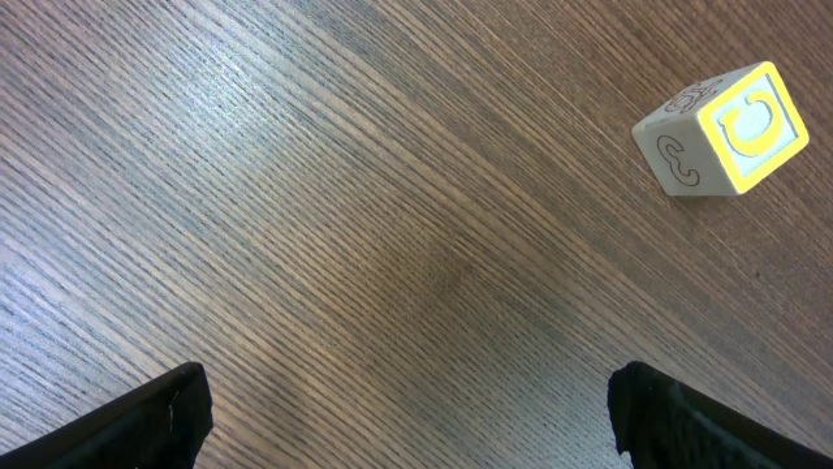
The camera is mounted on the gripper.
For alignment with the numbered cube, would you move the gripper left or right?
A. left
B. right
B
State the up/down offset of the numbered cube from the gripper's pointing line in the tool frame.
A. down: 4.4 centimetres
B. up: 4.4 centimetres
B
If the gripper moves 10 centimetres in the direction it points, is it still short of the numbered cube, or not?
A. Yes
B. No
B
